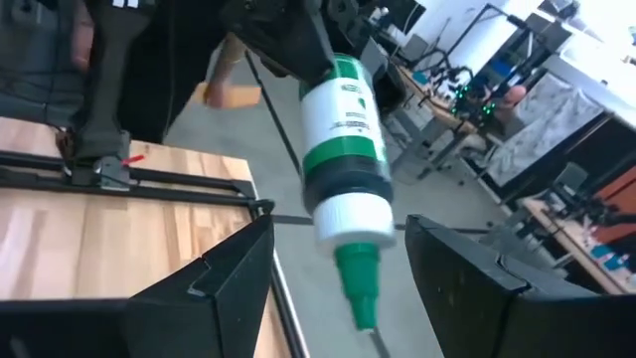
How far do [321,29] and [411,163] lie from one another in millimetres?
3731

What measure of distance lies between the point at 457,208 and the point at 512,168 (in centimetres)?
98.3

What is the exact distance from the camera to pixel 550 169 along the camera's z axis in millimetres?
3906

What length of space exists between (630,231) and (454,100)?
1.85 metres

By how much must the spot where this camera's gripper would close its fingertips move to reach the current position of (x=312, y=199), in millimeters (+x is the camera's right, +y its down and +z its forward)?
(-12, -10, 11)

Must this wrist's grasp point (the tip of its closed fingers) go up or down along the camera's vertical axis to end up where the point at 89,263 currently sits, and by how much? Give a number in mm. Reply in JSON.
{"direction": "down", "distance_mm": 129}

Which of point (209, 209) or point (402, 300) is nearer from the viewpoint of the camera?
point (209, 209)

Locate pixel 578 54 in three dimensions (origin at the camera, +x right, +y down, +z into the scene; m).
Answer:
(3.046, -1.422, 3.716)

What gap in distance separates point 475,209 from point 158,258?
434.9cm

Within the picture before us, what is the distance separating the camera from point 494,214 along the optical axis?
441.1 centimetres

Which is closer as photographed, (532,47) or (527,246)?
(527,246)

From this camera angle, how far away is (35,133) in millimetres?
664

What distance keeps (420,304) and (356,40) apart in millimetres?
2447

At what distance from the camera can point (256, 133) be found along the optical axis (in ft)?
9.10

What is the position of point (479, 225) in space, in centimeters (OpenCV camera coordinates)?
(199.5, 58.9, 394.1)

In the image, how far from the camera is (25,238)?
1.721ft

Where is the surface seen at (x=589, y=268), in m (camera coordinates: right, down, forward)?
(1.961, 0.652, 2.297)

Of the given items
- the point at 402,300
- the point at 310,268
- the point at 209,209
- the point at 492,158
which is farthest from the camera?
the point at 492,158

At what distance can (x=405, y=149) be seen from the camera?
3.52 metres

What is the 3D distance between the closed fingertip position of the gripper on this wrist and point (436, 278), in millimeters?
32

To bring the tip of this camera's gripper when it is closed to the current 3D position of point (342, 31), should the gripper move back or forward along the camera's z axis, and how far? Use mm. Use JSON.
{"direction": "forward", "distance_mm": 109}

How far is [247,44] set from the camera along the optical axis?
0.17m

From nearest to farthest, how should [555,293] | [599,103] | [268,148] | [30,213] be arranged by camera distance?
[555,293] < [30,213] < [268,148] < [599,103]

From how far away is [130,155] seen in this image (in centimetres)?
74.5

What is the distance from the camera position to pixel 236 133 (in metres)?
2.62

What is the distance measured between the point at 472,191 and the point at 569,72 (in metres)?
1.85

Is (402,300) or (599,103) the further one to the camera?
(599,103)
